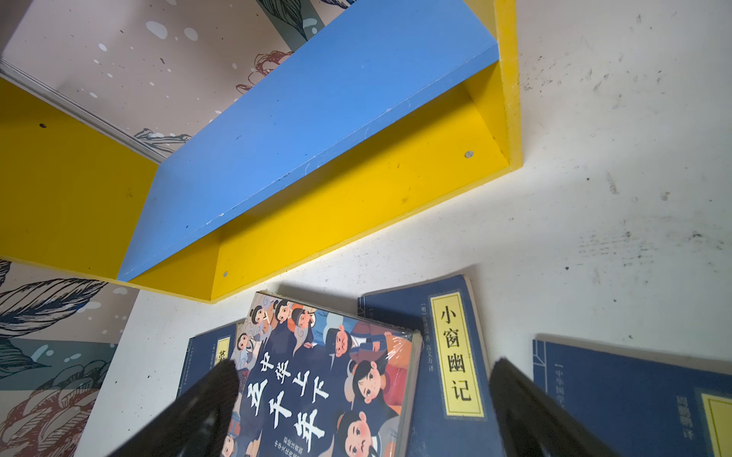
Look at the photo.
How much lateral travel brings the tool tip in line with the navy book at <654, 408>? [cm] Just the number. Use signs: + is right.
18.3

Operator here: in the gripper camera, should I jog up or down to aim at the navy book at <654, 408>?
down

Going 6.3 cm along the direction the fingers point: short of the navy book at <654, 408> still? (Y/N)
N

